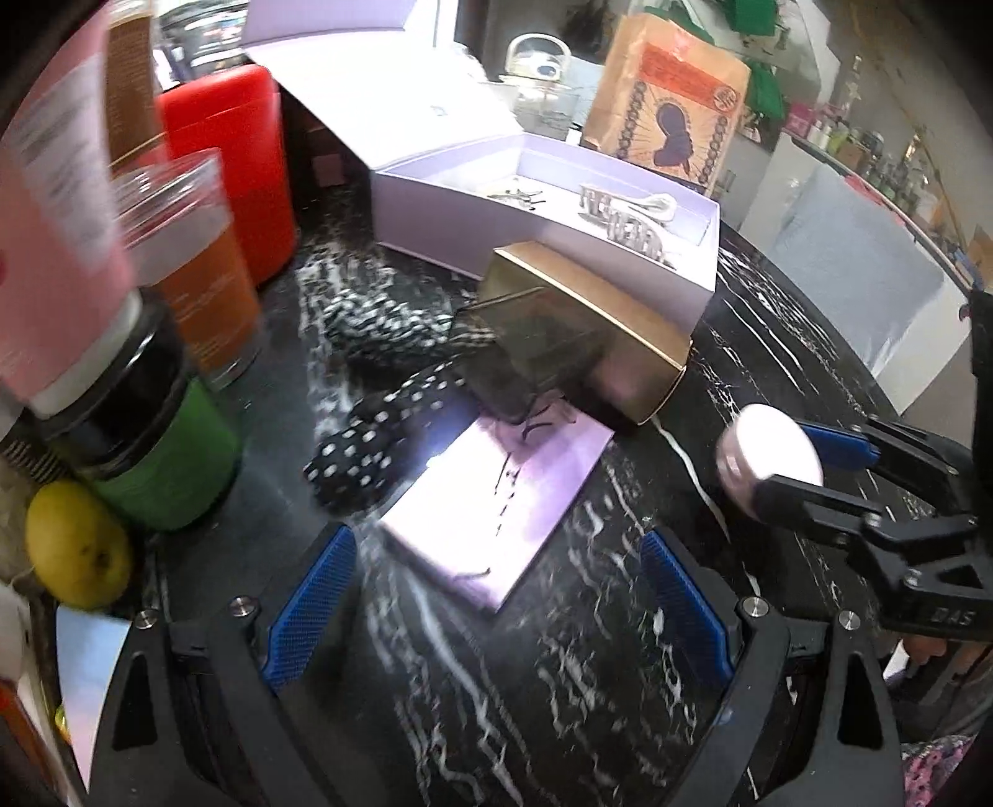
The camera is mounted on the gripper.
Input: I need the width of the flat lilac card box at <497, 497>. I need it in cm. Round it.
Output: 5 centimetres.
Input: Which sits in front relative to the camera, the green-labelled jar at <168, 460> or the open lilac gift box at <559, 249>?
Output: The green-labelled jar.
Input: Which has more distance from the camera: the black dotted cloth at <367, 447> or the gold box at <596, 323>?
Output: The gold box.
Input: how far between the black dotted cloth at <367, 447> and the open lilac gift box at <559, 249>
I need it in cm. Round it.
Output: 14 centimetres.
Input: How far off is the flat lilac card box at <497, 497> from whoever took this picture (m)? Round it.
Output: 0.13 metres.
